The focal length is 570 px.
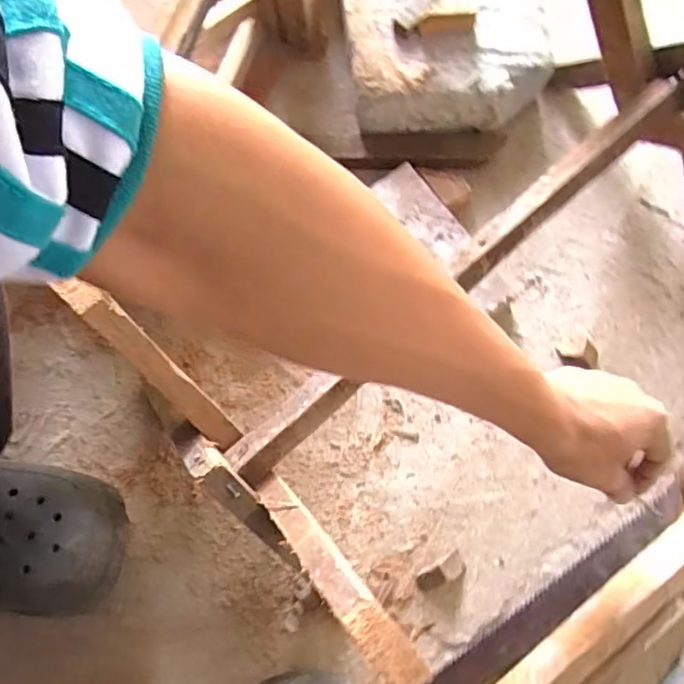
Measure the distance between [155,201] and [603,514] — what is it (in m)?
0.475

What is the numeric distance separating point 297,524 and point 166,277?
0.765ft

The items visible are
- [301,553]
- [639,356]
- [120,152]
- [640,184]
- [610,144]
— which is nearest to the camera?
[120,152]

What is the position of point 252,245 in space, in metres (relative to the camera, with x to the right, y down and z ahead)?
(-0.027, -0.029, 0.186)

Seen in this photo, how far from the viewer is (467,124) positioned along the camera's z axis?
23.37 inches

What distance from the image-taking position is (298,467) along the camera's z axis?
0.522 meters

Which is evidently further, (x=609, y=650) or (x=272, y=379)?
(x=272, y=379)

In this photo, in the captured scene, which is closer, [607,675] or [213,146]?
[213,146]

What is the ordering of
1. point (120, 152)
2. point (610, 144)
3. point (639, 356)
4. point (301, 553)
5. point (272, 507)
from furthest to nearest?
point (639, 356) → point (610, 144) → point (272, 507) → point (301, 553) → point (120, 152)

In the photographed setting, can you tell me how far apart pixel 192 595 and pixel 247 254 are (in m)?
0.407

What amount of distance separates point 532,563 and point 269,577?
0.232m

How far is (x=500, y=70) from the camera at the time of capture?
22.60 inches

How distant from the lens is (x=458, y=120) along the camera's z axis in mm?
590

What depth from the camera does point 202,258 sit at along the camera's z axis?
0.189 metres

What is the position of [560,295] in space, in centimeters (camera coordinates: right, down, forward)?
(21.8, -4.4, 56.0)

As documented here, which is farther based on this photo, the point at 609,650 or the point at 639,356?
the point at 639,356

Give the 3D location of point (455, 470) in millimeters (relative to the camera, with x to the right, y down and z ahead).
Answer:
(105, 119, 513)

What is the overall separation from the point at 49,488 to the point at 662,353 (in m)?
0.557

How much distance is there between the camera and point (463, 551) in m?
0.488

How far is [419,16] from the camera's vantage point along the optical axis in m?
0.572

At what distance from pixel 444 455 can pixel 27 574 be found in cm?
34.3

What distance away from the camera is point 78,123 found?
147 mm

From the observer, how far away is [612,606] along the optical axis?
429 millimetres
